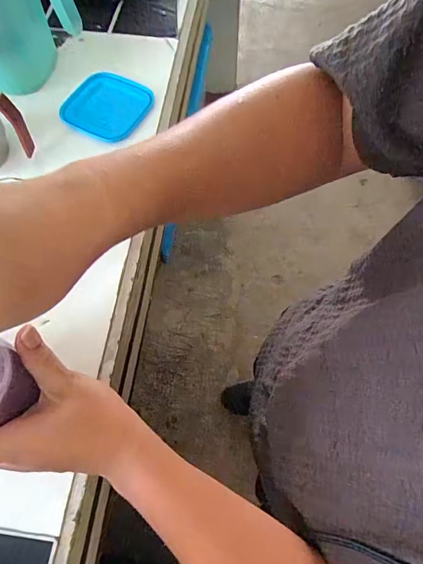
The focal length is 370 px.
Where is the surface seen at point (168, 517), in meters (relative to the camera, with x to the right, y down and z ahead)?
(-0.029, 0.160, 0.254)

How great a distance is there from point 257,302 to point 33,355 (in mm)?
1258

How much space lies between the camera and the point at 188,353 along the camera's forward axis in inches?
53.66

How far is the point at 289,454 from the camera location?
307mm

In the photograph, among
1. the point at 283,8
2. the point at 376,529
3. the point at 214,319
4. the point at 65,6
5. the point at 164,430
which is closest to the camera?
the point at 376,529

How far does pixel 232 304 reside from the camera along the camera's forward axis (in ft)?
4.740

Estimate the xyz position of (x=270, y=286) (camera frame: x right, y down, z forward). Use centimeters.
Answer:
(23.5, 1.7, 147.7)

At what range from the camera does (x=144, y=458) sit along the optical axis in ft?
0.869

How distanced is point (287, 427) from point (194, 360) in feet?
3.488

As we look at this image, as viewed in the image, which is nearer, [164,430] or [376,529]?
[376,529]

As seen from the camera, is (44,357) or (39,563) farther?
(39,563)

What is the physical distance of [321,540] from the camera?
0.260m

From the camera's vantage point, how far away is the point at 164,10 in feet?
1.848

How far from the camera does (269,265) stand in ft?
4.823

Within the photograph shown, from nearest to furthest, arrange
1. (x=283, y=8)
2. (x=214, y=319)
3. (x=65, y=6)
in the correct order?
(x=65, y=6)
(x=214, y=319)
(x=283, y=8)

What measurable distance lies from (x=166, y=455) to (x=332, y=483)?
0.396 ft

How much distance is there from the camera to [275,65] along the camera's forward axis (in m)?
2.206

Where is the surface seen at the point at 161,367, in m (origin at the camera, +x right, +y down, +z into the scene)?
(-0.176, 0.301, 1.312)

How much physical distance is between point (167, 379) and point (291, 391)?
3.399 feet

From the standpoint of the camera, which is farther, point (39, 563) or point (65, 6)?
point (65, 6)

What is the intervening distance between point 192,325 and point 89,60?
98.6cm

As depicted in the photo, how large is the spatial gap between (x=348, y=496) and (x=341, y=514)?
1.3 centimetres

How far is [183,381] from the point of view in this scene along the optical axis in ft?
4.303
